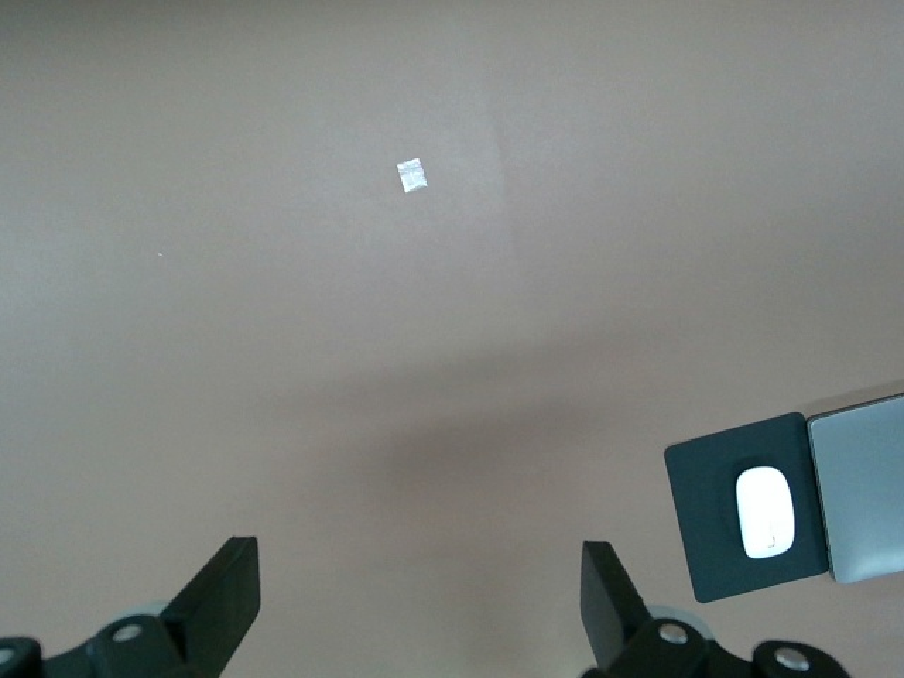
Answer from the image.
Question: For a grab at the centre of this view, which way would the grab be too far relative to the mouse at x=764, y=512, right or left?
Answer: Left.

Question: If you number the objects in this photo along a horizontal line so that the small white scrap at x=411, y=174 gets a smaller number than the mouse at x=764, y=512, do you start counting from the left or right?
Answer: Left.

